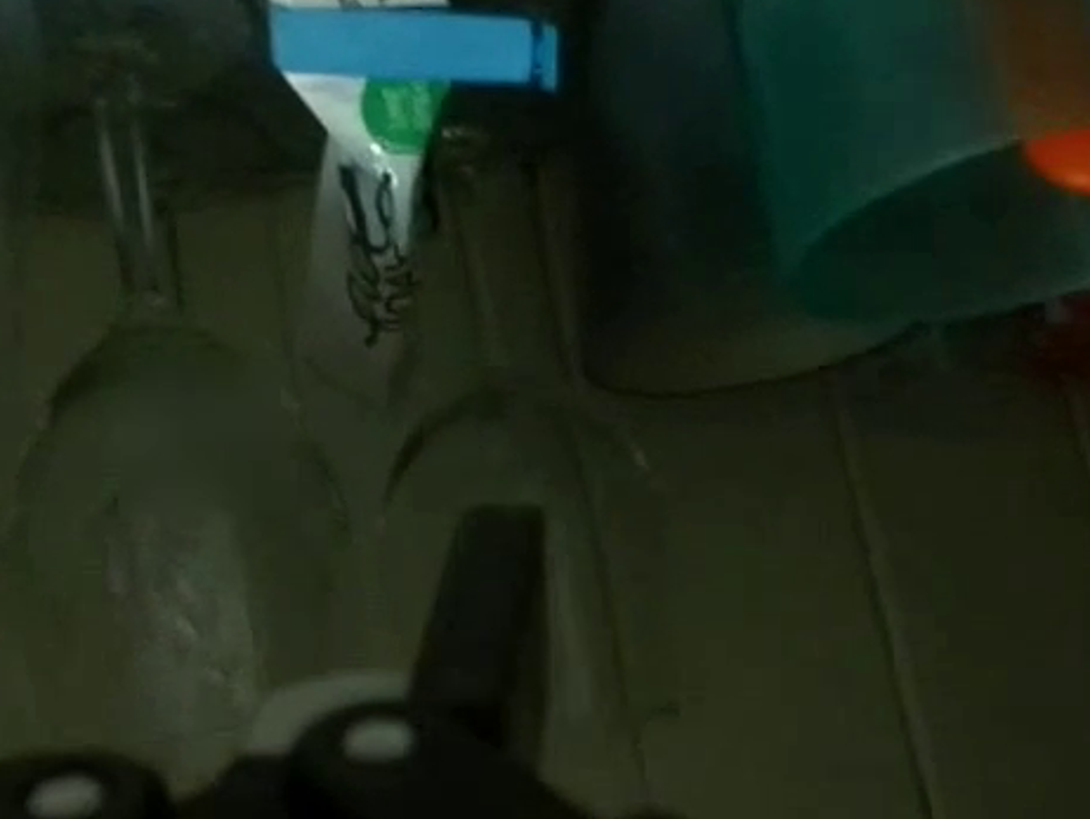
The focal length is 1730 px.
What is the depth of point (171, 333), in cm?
39.4
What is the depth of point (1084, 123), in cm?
25.3
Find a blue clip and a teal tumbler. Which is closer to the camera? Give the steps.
Blue clip: at (411, 46), depth ≈ 34.3 cm
Teal tumbler: at (1018, 116), depth ≈ 25.3 cm
Compare the depths: 25.3 < 34.3
Closer to the camera: teal tumbler
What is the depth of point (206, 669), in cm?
37.2
